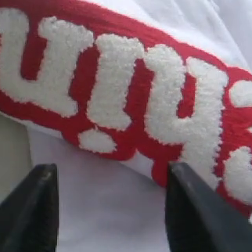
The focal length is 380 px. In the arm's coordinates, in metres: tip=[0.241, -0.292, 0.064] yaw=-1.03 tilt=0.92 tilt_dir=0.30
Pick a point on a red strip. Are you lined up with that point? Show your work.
Red strip: at (95, 75)
Where the gripper would land if it went straight down: (60, 235)
Offset right in the picture ~ 0.003 m
Offset up in the picture ~ 0.066 m
Picture right, in the arm's axes = (cos(yaw), sin(yaw)) = (cos(-1.03), sin(-1.03)) = (0.515, -0.857)
Picture up, in the arm's axes = (-sin(yaw), cos(yaw)) = (0.857, 0.515)
Move = offset right * picture right + offset up * picture up = 0.003 * (0.515, -0.857) + 0.066 * (0.857, 0.515) = (0.058, 0.031) m
Target = tip + move = (0.241, -0.292) + (0.058, 0.031) = (0.299, -0.261) m
Length of the move = sqrt(0.058**2 + 0.031**2) = 0.066 m
Lined up (within 0.02 m)? 0.066 >= 0.02, so no
